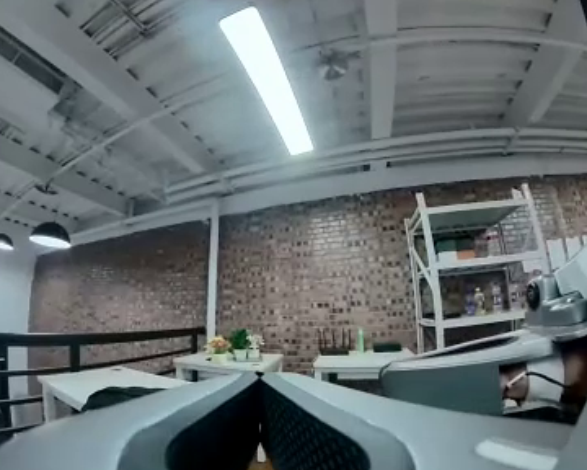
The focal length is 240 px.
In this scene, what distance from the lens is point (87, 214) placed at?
3935mm

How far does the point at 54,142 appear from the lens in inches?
78.39

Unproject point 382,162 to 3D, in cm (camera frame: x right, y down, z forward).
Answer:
(89.8, -73.2, 242.4)

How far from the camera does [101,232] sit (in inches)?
145.01

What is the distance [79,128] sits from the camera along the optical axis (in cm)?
169.4

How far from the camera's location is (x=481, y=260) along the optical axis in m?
1.609

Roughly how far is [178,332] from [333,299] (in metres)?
1.616

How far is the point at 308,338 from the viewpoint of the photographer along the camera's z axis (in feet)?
7.717

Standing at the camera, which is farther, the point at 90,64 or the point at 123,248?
the point at 123,248

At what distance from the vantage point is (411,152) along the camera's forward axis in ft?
7.363

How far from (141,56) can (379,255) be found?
8.921 feet

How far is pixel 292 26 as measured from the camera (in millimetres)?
1455

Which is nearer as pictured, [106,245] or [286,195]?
[286,195]

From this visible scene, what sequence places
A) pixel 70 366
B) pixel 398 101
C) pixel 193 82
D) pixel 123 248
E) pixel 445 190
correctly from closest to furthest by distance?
1. pixel 70 366
2. pixel 193 82
3. pixel 398 101
4. pixel 445 190
5. pixel 123 248

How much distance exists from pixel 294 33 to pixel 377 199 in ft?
5.721

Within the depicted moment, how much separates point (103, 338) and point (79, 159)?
5.651ft

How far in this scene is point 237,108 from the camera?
216.3 centimetres

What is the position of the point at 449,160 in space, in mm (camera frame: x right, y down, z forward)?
(1725, -828, 2512)

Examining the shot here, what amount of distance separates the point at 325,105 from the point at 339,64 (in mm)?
943

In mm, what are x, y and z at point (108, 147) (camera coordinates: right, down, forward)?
(-1836, -929, 2023)

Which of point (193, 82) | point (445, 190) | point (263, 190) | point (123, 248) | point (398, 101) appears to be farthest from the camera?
point (123, 248)

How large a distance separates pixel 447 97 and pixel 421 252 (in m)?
1.500

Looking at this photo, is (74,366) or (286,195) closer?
(74,366)
